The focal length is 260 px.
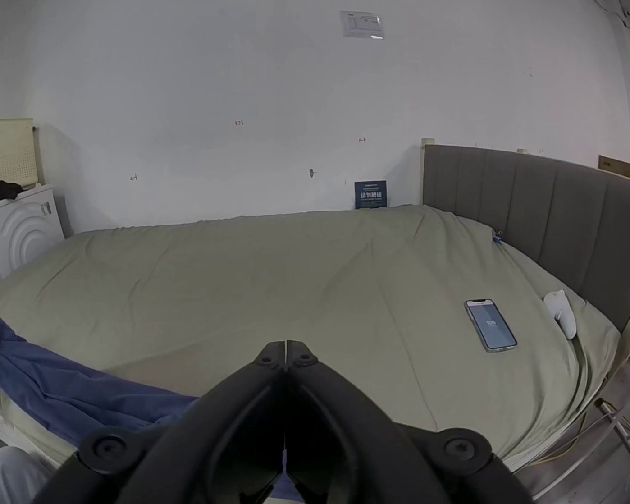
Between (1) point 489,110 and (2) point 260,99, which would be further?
(1) point 489,110

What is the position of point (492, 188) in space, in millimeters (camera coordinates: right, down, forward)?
(602, -199, 716)

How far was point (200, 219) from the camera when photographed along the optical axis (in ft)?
4.18

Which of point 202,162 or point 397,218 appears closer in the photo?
point 397,218

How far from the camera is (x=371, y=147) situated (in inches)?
48.36

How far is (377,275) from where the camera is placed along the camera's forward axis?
2.048 feet

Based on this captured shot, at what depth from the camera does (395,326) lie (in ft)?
1.51

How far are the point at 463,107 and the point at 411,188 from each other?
598 millimetres

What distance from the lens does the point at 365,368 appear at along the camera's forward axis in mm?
377

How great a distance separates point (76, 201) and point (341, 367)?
5.856 feet

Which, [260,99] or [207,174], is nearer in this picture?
[260,99]

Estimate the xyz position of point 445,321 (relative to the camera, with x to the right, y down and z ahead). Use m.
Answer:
(0.259, 0.137, 0.455)

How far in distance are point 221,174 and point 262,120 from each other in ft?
1.13

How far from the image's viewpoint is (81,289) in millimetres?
544

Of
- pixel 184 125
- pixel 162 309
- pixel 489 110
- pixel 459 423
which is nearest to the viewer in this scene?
pixel 459 423

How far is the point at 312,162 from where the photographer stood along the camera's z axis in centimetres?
123.1

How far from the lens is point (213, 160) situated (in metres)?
1.17

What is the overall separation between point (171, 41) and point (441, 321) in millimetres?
1618

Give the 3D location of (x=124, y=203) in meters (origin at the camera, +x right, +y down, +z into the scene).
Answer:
(-1.092, -0.267, 1.180)

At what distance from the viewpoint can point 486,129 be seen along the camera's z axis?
122.6 cm

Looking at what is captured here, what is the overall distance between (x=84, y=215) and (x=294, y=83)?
59.39 inches

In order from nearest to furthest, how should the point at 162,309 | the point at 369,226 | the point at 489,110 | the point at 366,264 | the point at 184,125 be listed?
the point at 162,309, the point at 366,264, the point at 369,226, the point at 184,125, the point at 489,110

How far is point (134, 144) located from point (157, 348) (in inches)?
48.10
